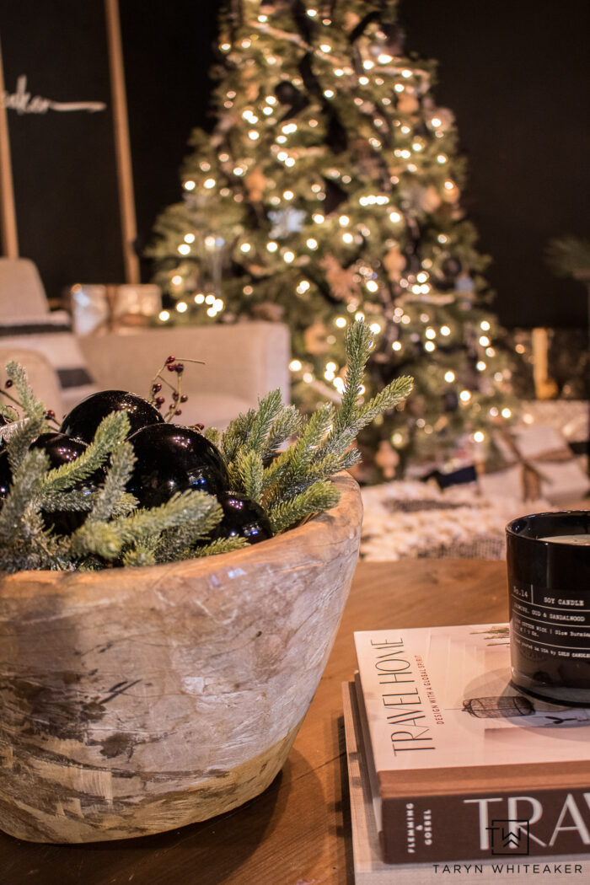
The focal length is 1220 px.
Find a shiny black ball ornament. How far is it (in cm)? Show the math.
Location: (104, 408)
Endpoints: (61, 421), (154, 406)
Span in the image = √((154 − 61)² + (421 − 406)²) = 94 px
Actual span ≈ 7.7 cm
Distance from the camera = focal length × actual span / span in the image = 1220 × 7.7 / 94 = 99.9 cm
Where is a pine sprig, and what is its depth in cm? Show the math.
Location: (90, 455)
Endpoints: (43, 493), (127, 418)
Span in the image = √((127 − 43)² + (493 − 418)²) = 113 px
Actual span ≈ 7.6 cm
Distance from the camera = focal length × actual span / span in the image = 1220 × 7.6 / 113 = 82.1 cm
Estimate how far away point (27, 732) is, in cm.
82.5
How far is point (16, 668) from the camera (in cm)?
80.1
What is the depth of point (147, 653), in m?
0.793
